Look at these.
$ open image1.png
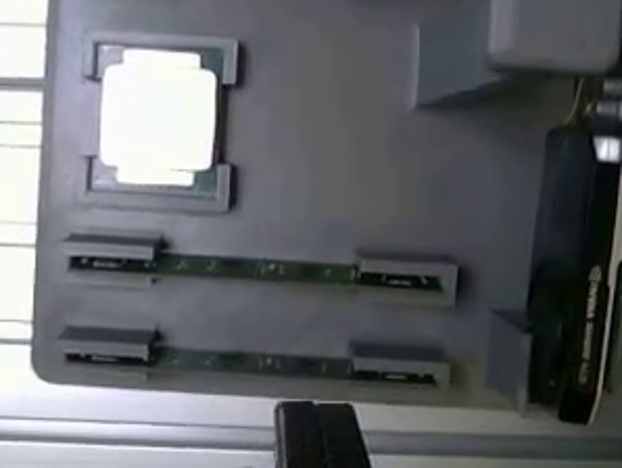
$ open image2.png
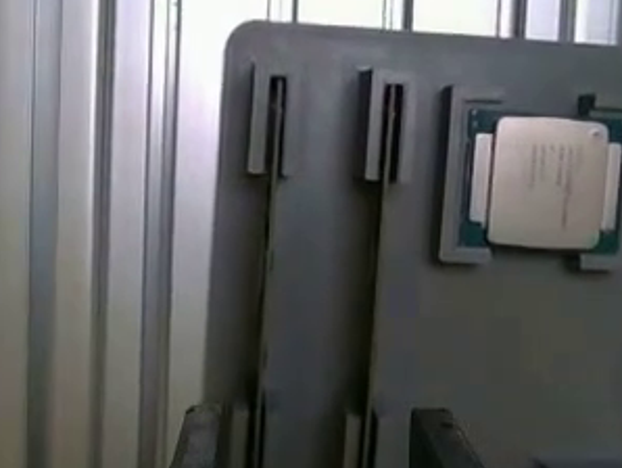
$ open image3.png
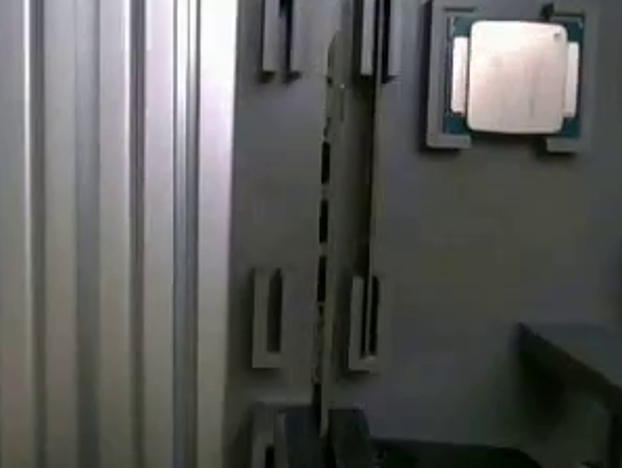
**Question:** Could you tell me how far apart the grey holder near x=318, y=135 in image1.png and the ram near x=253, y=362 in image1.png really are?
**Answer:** 9.2 centimetres

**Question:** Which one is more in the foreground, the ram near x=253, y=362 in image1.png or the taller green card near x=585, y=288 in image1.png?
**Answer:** The taller green card

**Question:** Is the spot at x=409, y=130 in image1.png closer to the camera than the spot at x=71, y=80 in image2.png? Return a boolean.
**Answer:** False

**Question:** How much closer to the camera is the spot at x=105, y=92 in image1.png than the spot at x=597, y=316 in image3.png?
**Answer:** 4.8 centimetres

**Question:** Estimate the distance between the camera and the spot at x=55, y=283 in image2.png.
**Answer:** 27.7 centimetres

